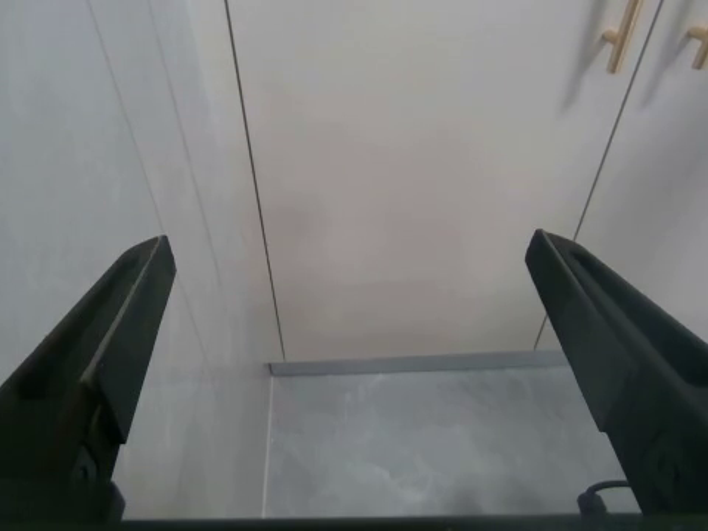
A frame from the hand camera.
### What's the straight distance from point <285, 251> over to point <410, 452>? (in centimetres) Leave out the unit.
38.9

### Need the camera-distance difference: point <337, 157> minus point <207, 440>. (in centimetres) Leave out the unit.
7.9

### What's the distance from my viewpoint to point <410, 452>? (in centimetres) Leave out the unit.
75.5

### Determine whether point <285, 251> or point <204, 462> is closer to the camera.
point <204, 462>

### Looking at this photo, what's the depth of point <267, 227>? (in centimetres) Leave out the unit.
56.7

### If I'm looking through this camera, how far away is point <269, 52>? (in centimetres) Leave out the unit.
43.2

### Tell me how far it is between point <337, 157> and point <269, 52>. (in centimetres) Leave out the unit.
12.4

